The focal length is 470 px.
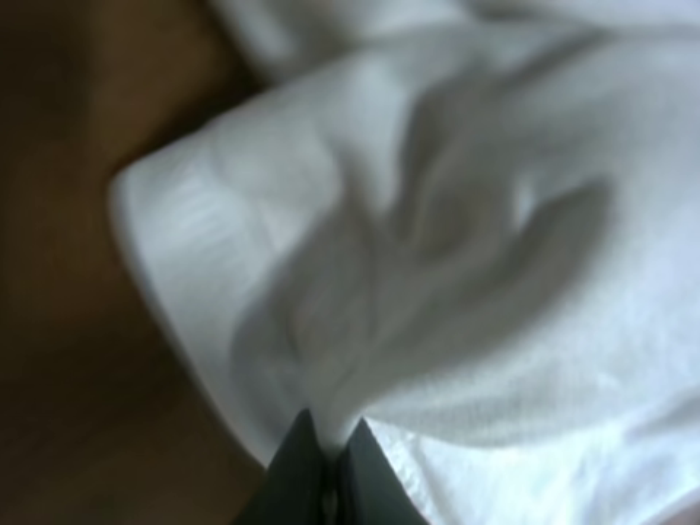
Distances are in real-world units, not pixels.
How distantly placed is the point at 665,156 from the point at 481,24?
0.058 meters

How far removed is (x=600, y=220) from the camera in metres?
0.120

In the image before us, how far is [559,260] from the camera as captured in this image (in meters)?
0.119

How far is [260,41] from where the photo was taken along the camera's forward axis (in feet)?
0.352

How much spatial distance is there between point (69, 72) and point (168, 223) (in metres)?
0.042

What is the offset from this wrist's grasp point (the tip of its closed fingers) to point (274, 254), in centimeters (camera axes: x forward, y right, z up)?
(1.4, -1.3, 3.6)

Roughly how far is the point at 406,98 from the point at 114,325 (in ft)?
0.284

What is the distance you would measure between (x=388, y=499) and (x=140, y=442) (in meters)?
0.071

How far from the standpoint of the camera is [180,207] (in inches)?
4.18

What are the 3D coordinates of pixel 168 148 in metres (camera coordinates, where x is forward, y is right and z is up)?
(0.105, -0.041, 0.026)

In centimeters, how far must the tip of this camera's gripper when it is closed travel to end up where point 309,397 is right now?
1.5

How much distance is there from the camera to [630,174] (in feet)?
0.398

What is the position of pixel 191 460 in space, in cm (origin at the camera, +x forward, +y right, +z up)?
(10.7, -3.7, -4.6)

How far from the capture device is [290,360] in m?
0.109

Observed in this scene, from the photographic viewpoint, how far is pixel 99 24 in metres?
0.106

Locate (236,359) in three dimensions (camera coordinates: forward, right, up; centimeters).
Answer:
(10.8, -2.6, -2.2)

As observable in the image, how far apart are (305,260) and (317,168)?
22mm

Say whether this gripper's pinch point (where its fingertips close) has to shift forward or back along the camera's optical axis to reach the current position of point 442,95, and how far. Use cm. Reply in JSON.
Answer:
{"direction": "forward", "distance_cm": 2.0}

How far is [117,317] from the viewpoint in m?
0.106

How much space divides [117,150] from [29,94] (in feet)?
0.081

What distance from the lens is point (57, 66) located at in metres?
0.106

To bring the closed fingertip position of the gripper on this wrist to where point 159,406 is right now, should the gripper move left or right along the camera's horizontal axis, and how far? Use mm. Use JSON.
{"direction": "left", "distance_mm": 39}
